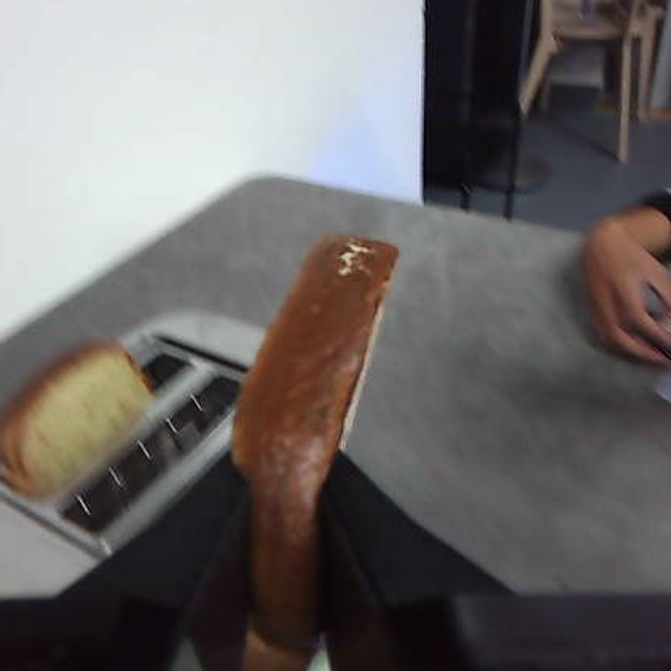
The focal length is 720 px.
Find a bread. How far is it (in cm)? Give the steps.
Location: (67, 421)
Opposite edges: (0, 473), (137, 366)
Apparent size = √((137 - 0)² + (473 - 366)²) = 174 px
Real size ≈ 10.3 cm
Distance = focal length · real size / apparent size = 720 · 10.3 / 174 = 42.6 cm
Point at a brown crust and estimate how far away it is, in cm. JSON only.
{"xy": [10, 426], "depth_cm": 41.4}
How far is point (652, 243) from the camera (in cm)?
81.6
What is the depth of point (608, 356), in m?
0.743
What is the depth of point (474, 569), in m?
0.085
